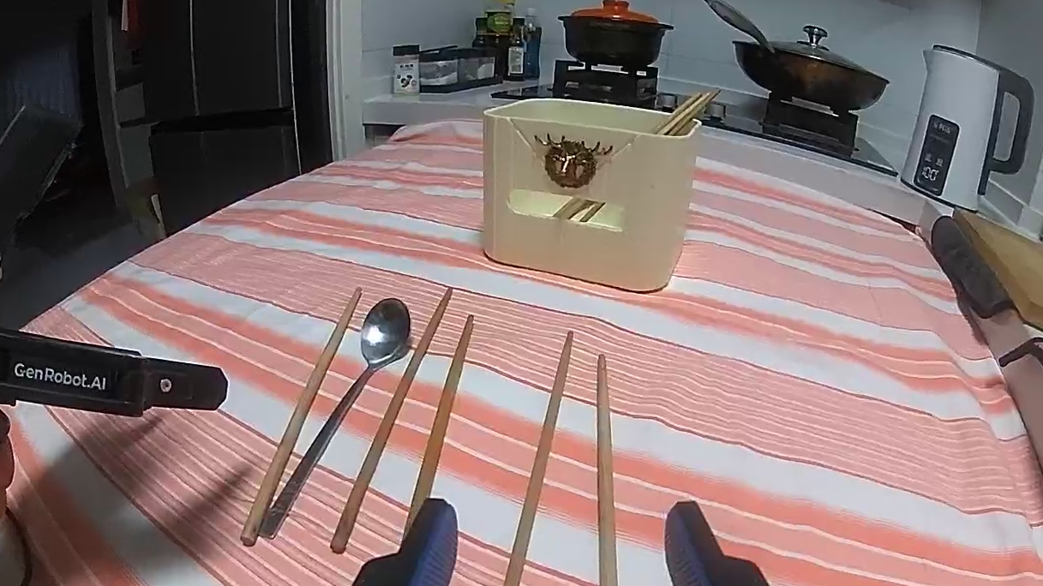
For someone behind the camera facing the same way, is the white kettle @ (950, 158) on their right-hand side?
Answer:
Yes
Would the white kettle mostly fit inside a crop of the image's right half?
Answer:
Yes
